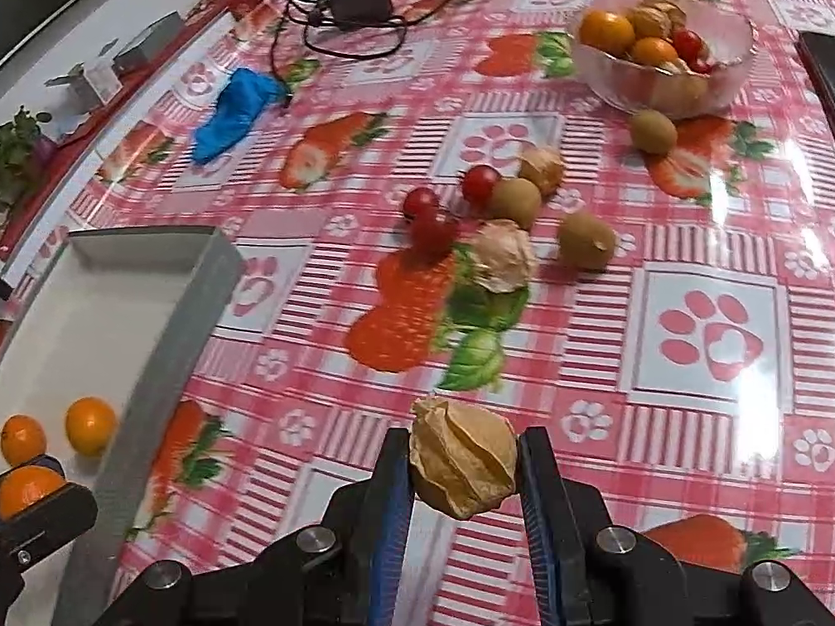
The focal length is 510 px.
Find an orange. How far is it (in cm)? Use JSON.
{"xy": [90, 423], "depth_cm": 21.7}
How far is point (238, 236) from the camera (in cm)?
31.9
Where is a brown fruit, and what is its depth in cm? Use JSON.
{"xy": [587, 243], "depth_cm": 22.3}
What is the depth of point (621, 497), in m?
0.17
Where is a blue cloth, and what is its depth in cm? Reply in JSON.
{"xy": [252, 90], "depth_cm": 40.0}
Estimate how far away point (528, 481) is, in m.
0.10
